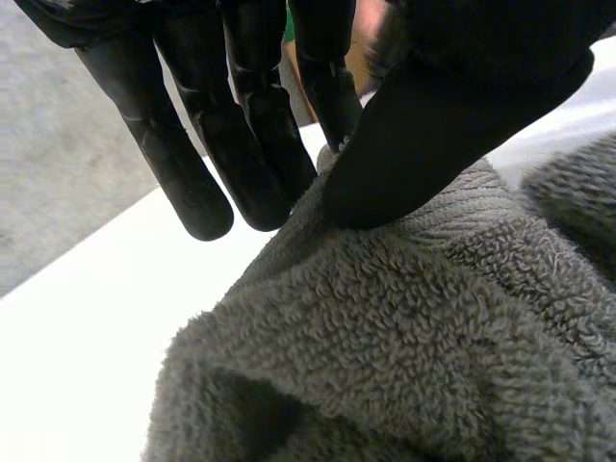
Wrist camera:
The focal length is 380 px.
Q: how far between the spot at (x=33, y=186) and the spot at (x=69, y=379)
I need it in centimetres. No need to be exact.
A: Approximately 42 centimeters.
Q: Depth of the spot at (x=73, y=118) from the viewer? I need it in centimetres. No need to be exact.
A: Looks like 68 centimeters.
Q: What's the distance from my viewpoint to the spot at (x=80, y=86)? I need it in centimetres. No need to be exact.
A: 70 centimeters from the camera.
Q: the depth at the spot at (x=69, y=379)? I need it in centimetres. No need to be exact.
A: It's about 35 centimeters away.
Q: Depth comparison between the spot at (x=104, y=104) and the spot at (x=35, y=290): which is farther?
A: The spot at (x=104, y=104) is the more distant one.
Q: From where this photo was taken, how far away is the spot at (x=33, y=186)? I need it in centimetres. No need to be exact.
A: 62 centimeters, roughly.
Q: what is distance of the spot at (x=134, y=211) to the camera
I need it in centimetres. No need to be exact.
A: Estimated at 71 centimeters.
